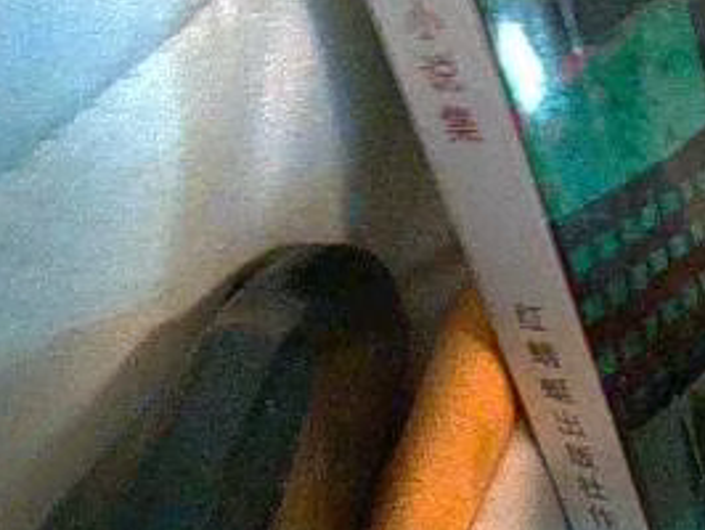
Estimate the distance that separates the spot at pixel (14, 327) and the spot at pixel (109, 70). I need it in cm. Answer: Roughly 1.9 cm
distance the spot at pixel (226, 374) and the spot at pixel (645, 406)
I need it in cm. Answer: Roughly 3.3 cm
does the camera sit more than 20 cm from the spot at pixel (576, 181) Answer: No
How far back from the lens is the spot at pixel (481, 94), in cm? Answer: Roughly 7.5 cm
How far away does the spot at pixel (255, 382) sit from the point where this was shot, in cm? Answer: Roughly 7.6 cm
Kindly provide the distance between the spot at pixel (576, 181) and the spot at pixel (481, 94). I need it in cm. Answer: Roughly 1.0 cm
